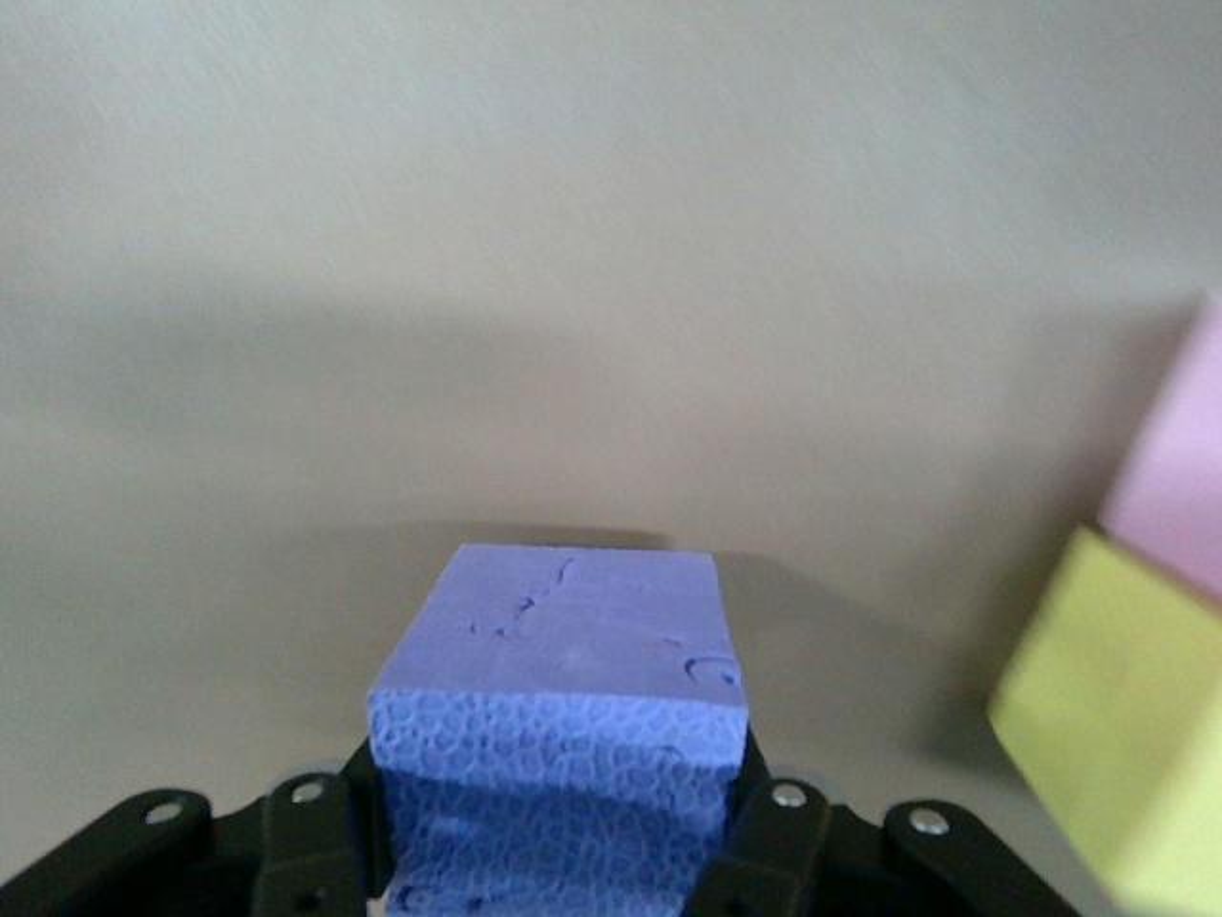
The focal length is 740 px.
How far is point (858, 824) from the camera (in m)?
0.115
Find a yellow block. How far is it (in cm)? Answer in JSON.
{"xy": [1104, 715], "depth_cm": 16.3}
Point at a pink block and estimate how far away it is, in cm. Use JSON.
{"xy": [1165, 505], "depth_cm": 18.3}
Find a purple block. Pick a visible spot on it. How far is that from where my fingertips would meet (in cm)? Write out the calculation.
Where the fingertips would meet: at (570, 746), depth ≈ 16.4 cm
Purple block: at (558, 705), depth ≈ 11.5 cm
Forward = object depth − fingertip depth = 11.5 − 16.4 = -4.9 cm
Right of the fingertips ≈ 0.1 cm
Down from the fingertips ≈ -2.5 cm
Distance = √(forward² + right² + down²) = √((-4.9)² + 0.1² + (-2.5)²) = 5.5 cm
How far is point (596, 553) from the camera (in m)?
0.168
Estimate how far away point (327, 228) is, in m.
0.176
